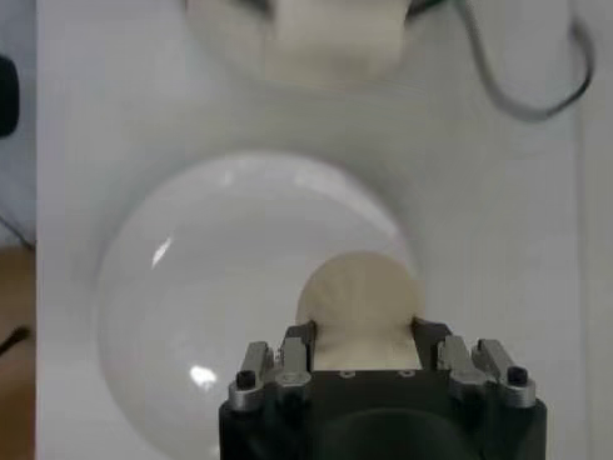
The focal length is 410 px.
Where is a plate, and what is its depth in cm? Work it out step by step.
Position in the image: (195, 286)
Edges: (114, 397), (335, 169)
Apparent span = sqrt((335 - 114)**2 + (397 - 169)**2) = 318 px
True span ~ 29.8 cm
Depth = focal length * true span / apparent span = 410 * 29.8 / 318 = 38.4 cm
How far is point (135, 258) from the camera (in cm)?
38.4
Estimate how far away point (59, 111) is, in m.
0.39
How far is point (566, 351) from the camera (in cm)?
49.6
